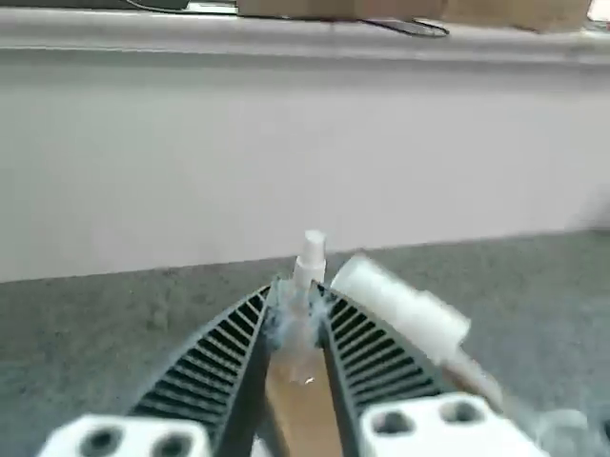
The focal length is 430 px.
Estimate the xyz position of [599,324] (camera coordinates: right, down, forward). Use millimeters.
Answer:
(325, 106, 475)

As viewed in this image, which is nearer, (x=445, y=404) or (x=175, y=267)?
(x=445, y=404)

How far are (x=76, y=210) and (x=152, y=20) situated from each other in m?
0.211

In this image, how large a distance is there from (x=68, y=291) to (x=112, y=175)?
0.454 ft

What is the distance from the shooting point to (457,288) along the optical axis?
51.7 cm

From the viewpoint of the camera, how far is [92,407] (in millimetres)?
342

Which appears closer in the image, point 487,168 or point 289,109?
point 289,109

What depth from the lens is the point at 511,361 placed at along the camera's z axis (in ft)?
1.370

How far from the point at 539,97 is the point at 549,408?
1.112 feet

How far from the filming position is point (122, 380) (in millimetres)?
367

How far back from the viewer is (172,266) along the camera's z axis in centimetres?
49.6

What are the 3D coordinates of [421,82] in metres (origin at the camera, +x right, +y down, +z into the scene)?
(0.122, -0.153, 0.453)

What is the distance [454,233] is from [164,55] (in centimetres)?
40.7

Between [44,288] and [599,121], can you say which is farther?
[599,121]

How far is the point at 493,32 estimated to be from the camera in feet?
1.223

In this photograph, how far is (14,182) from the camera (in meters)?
0.413

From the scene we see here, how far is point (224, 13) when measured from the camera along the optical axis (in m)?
0.341
